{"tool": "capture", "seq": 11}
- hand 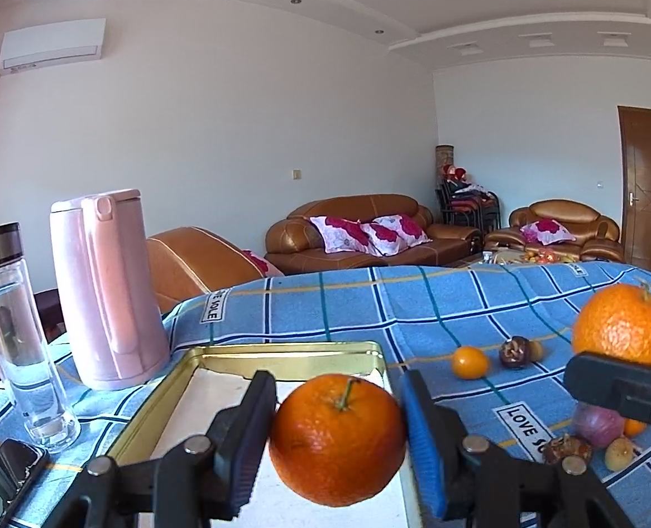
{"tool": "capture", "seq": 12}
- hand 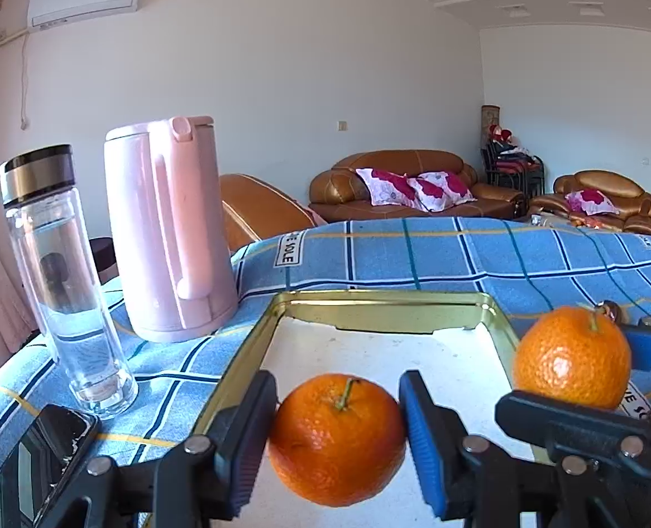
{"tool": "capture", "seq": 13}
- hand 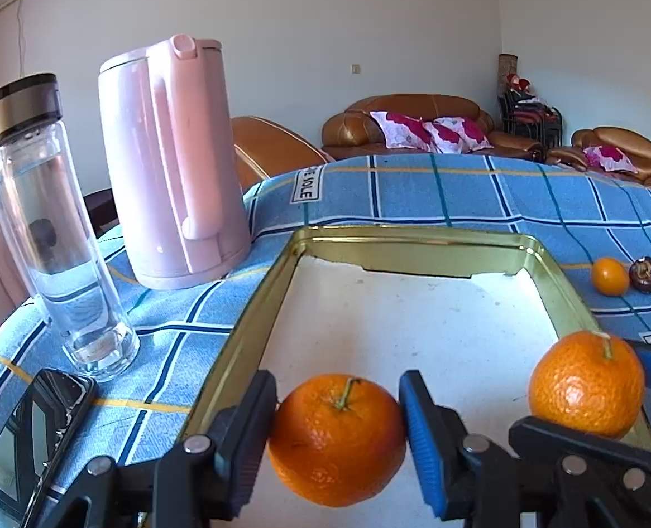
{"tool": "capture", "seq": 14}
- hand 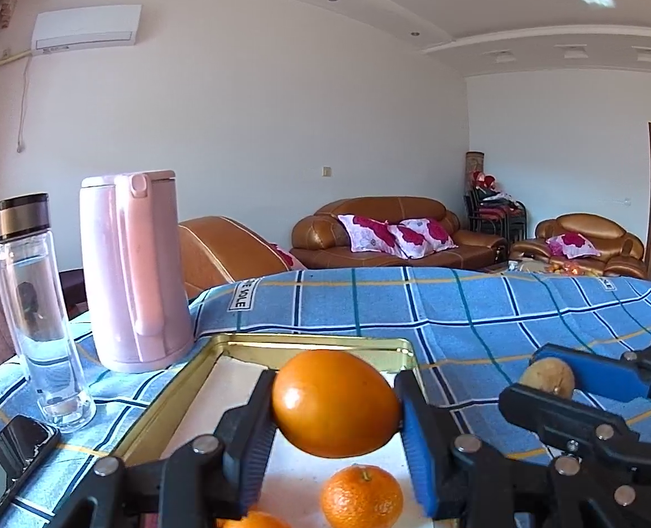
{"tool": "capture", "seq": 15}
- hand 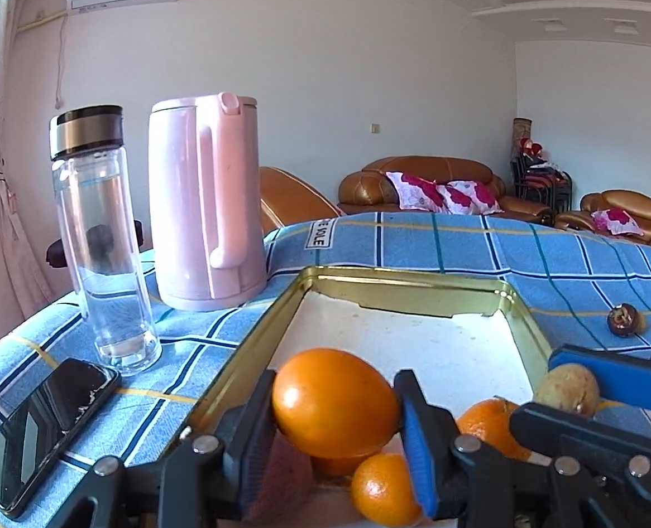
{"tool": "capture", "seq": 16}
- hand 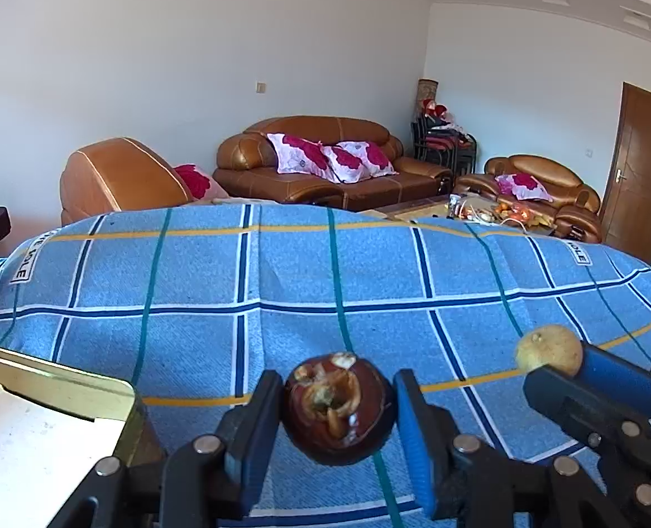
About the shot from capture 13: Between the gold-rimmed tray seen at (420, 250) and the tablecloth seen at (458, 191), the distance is 156 millimetres.
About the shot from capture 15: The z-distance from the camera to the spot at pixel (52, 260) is 1426 millimetres.
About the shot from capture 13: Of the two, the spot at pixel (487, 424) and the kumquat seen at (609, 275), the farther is the kumquat seen at (609, 275).
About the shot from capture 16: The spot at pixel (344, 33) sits 2875 millimetres from the camera.
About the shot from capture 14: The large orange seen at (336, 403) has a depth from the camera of 90 millimetres.
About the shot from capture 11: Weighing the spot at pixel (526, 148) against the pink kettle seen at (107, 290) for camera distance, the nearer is the pink kettle seen at (107, 290).
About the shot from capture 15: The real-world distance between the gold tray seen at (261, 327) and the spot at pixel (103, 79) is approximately 2427 millimetres.
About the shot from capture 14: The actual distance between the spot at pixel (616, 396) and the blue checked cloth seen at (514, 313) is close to 362 millimetres.
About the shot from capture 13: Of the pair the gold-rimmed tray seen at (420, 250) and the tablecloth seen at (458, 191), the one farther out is the tablecloth.
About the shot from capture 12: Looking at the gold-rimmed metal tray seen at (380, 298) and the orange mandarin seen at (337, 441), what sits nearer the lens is the orange mandarin.
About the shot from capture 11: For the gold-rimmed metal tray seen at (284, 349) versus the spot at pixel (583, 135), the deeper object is the spot at pixel (583, 135).
